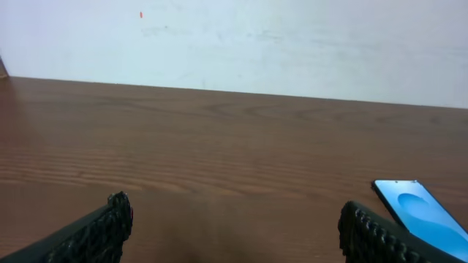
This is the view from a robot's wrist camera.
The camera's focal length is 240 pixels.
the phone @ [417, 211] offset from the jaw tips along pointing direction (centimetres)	16
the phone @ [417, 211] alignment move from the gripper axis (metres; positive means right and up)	[0.24, -0.16]
